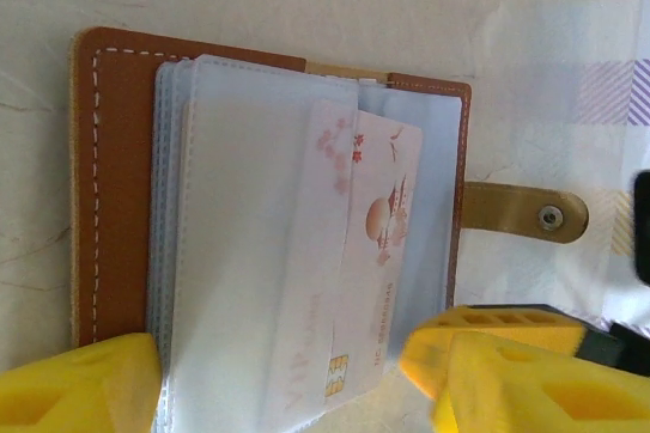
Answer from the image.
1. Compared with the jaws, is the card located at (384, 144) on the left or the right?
right
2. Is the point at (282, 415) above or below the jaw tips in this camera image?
below
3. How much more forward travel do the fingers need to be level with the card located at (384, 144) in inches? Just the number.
2.5
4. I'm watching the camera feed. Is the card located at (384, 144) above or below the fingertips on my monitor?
above
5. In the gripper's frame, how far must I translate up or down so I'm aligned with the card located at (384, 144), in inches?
0.8 up
